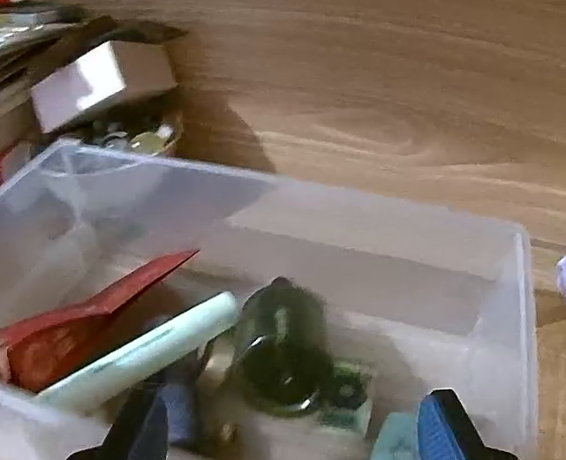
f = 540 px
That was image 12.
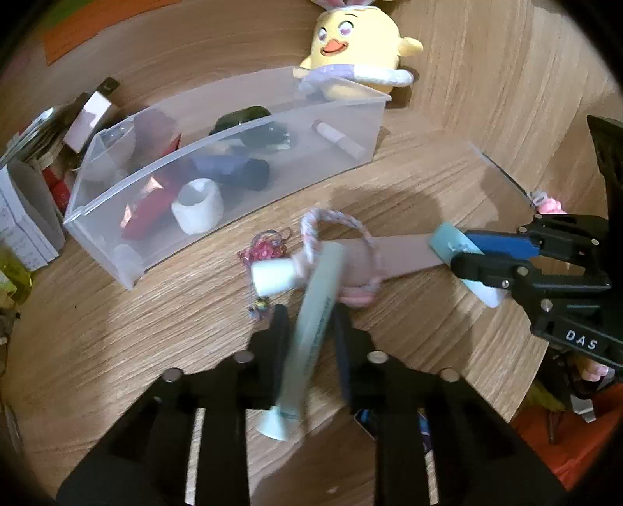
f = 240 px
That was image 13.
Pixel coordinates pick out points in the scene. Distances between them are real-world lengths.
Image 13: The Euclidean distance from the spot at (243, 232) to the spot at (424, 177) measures 19 cm.
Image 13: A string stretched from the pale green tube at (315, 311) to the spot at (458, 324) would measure 10 cm.
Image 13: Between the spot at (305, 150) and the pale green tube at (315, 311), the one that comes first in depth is the pale green tube at (315, 311).
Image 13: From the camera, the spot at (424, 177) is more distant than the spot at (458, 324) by 9 cm.
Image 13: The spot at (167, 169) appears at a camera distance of 11 cm.
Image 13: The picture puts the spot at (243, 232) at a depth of 18 cm.
